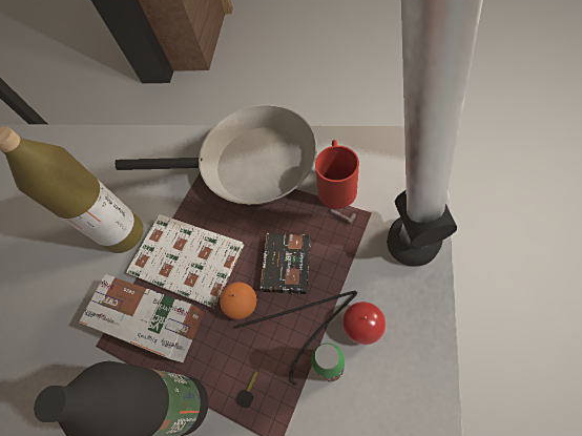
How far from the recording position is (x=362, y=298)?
2.112ft

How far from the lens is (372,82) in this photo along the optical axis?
1.852m

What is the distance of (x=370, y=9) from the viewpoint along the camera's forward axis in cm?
208.3

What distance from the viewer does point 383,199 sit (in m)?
0.724

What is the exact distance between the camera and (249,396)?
1.933ft

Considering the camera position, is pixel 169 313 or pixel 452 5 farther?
pixel 169 313

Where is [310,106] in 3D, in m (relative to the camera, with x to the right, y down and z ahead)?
(0.092, -0.533, 1.833)

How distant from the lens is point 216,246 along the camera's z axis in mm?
705

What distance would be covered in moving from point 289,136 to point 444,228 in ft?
1.298

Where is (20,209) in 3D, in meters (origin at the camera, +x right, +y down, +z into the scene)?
(-0.602, -0.019, 0.820)

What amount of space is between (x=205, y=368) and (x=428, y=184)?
1.488 feet

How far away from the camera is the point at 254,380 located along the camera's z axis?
60.1cm

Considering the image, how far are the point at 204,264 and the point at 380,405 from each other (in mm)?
376

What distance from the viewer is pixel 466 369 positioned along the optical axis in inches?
49.09

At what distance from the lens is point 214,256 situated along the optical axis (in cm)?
69.5

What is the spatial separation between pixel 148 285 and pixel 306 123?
1.448 feet

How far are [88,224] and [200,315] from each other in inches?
9.63

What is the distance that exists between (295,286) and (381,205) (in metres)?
0.227

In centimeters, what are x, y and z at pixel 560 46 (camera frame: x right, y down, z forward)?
(123.5, -78.5, 180.6)
